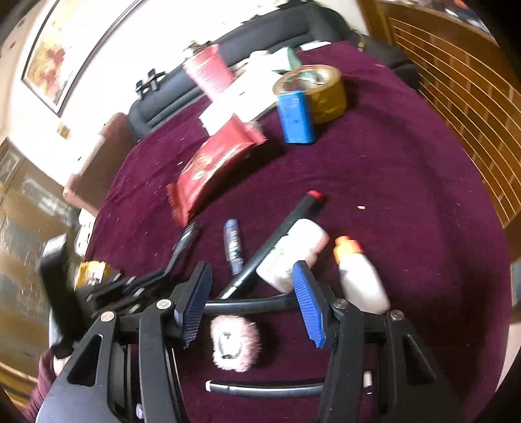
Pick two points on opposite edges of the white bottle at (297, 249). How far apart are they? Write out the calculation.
True span ≈ 6.1 cm
Endpoints: (269, 284), (318, 225)
Span in pixels = √((318 − 269)² + (284 − 225)²) = 77 px
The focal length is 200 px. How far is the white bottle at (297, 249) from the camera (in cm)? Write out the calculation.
Distance from the camera = focal length × true span / span in pixels = 200 × 6.1 / 77 = 15.8 cm
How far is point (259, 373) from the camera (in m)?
0.137
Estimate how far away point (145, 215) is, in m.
0.362
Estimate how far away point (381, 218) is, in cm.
15.1
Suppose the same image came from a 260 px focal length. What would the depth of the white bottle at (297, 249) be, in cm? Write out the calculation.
Distance from the camera = focal length × true span / span in pixels = 260 × 6.1 / 77 = 20.6 cm
